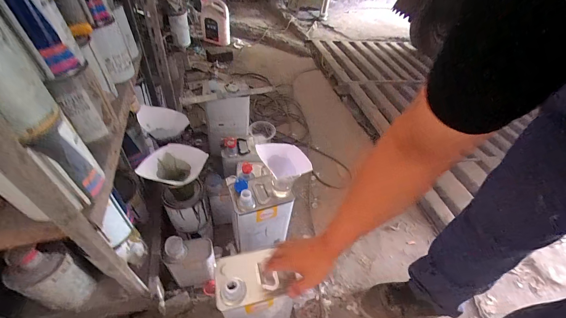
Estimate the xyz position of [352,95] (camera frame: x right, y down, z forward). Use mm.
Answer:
(447, -406, 1602)

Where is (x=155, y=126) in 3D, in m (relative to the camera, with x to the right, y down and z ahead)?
(-0.380, -0.097, 0.747)

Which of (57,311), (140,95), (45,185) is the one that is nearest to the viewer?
(45,185)

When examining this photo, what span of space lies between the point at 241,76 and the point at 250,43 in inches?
23.55

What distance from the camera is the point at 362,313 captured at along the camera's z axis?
71.4cm

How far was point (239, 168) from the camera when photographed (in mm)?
886

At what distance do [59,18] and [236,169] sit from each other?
0.60 meters

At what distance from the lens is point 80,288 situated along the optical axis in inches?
21.68

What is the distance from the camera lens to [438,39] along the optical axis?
218.5 cm

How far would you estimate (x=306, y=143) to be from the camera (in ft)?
4.07

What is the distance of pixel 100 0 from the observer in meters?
0.52

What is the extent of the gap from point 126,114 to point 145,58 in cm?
38.3

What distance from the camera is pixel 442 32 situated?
2117 millimetres

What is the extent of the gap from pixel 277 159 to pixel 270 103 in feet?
2.93

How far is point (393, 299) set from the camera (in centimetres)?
70.4

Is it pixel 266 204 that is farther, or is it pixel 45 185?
pixel 266 204

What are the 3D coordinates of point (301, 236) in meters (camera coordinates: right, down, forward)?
(0.066, 0.273, 0.876)

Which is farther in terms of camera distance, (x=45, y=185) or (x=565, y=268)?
(x=565, y=268)

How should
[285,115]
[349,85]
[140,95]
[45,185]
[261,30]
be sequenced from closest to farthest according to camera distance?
[45,185]
[140,95]
[285,115]
[349,85]
[261,30]

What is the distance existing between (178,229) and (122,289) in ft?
0.59

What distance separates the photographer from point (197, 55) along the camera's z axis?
5.972 ft

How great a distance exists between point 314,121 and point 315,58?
0.78 meters

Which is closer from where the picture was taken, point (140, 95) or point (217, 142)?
point (140, 95)
